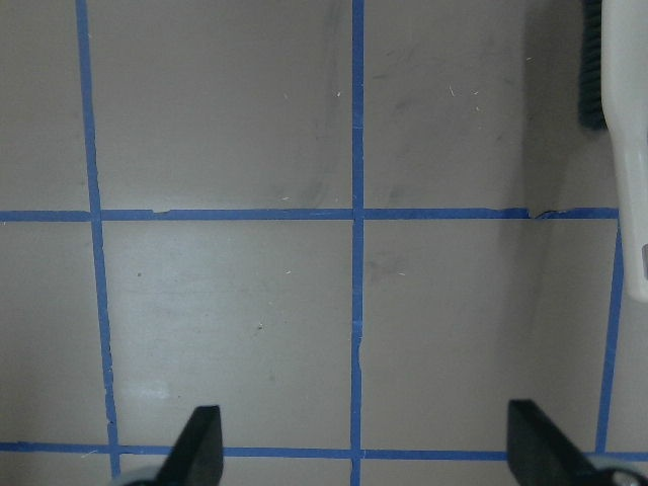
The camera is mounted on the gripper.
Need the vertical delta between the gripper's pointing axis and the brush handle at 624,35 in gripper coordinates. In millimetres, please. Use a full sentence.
To line the gripper up with the brush handle at 624,35 in its own frame, it must move 192 mm up.
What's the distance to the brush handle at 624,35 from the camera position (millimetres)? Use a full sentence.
The brush handle at 624,35 sits 345 mm from the camera.
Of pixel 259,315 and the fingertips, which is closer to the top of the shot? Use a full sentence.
Pixel 259,315 is nearer the top of the shot than the fingertips.
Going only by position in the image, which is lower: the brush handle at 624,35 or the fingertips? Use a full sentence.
The fingertips are lower in the image.
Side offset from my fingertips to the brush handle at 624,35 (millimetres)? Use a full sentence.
Lining my fingers up with the brush handle at 624,35 takes a sideways move of 207 mm to the right.
